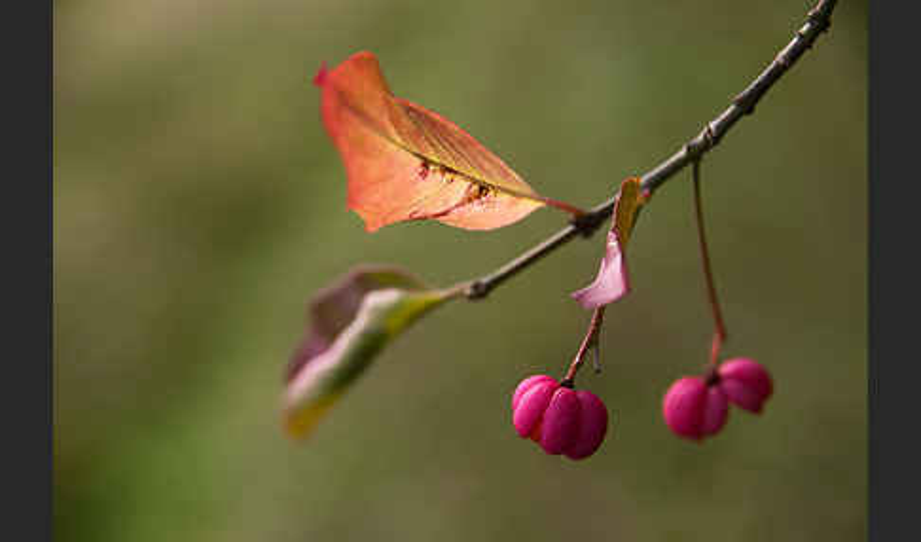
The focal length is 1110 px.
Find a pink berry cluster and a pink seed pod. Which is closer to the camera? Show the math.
Pink berry cluster: at (715, 398), depth ≈ 16.4 cm
Pink seed pod: at (559, 417), depth ≈ 13.3 cm
Compare the depths: 13.3 < 16.4
Closer to the camera: pink seed pod
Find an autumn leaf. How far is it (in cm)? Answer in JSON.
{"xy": [415, 158], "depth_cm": 13.3}
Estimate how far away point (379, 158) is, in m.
0.131
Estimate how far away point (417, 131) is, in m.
0.131
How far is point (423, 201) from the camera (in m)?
0.135
